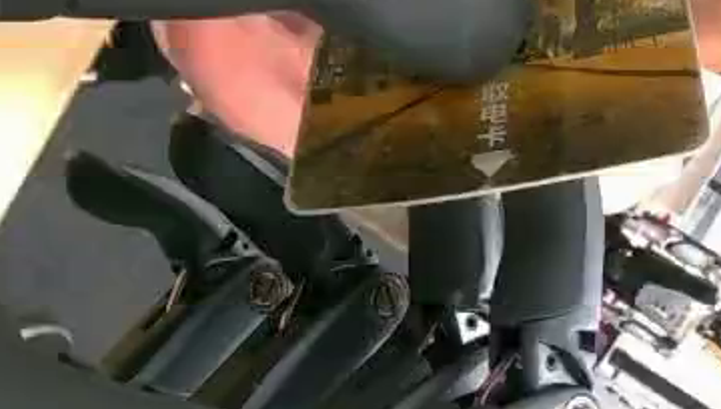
Estimate how far from the lens the surface at column 81, row 231 is. Answer in metres. A rough figure will do. Answer in a sentence.
Answer:
Relative to the camera, the surface at column 81, row 231 sits at a depth of 2.1 meters.
Which is at a greater distance from the camera, the surface at column 79, row 57 or the surface at column 683, row 315? Answer in a sentence.
Answer:
Between the surface at column 79, row 57 and the surface at column 683, row 315, the one lying at greater depth is the surface at column 683, row 315.
Estimate how far from the lens the surface at column 675, row 297 is. Answer in metres. A rough figure will do. Answer in a sentence.
Answer:
From the viewpoint of this photo, the surface at column 675, row 297 is 4.2 meters away.
So how far away from us is the surface at column 103, row 237 in this picture (metres)? A rough figure will do. Answer in a sentence.
Answer:
Along the camera's viewing axis, the surface at column 103, row 237 is 2.2 meters out.
